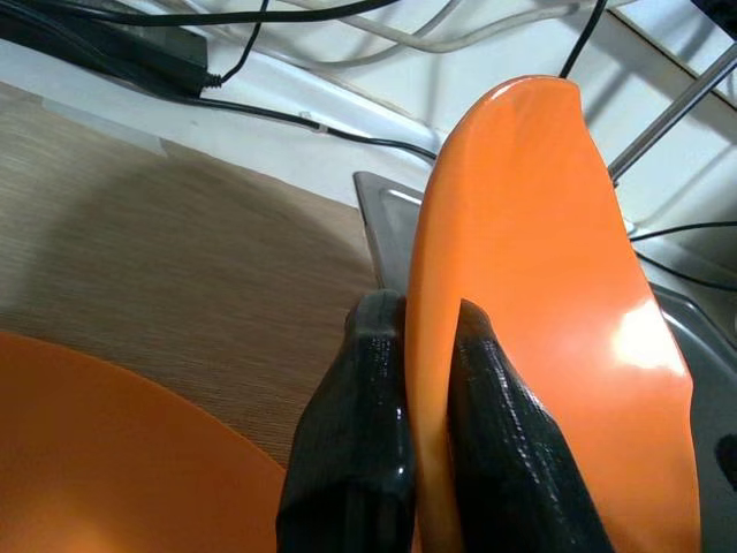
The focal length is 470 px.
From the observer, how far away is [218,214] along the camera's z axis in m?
0.27

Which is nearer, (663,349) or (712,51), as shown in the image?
(663,349)

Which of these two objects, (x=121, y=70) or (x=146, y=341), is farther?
(x=121, y=70)

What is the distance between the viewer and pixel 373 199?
0.38 m

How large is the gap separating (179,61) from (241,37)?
0.06m

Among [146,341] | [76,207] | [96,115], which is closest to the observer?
[146,341]

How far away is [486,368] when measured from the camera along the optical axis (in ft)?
0.21

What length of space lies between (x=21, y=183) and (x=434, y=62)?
0.34 m

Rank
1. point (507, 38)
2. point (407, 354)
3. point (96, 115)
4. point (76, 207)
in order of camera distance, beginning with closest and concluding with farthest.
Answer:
point (407, 354), point (76, 207), point (96, 115), point (507, 38)

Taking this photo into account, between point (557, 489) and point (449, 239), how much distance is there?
0.04m

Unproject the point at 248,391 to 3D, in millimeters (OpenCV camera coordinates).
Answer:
(-54, 48, 199)

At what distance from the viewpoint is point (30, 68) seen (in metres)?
0.28

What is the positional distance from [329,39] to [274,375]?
31.1 cm

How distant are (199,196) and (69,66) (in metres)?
0.14

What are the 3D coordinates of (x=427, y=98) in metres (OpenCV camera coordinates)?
(0.053, -0.178, 0.451)

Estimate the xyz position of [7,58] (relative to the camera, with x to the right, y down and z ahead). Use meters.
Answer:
(-0.223, -0.136, 0.280)

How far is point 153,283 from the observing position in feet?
0.70

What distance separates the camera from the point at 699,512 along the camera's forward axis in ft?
0.60

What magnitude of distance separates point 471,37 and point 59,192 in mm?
296

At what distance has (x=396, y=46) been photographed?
16.13 inches

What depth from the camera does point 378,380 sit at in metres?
0.06

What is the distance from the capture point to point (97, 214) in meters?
0.23
